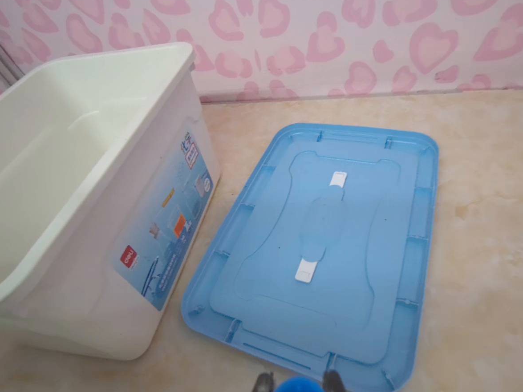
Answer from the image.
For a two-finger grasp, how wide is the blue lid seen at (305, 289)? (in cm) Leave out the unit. 25.2
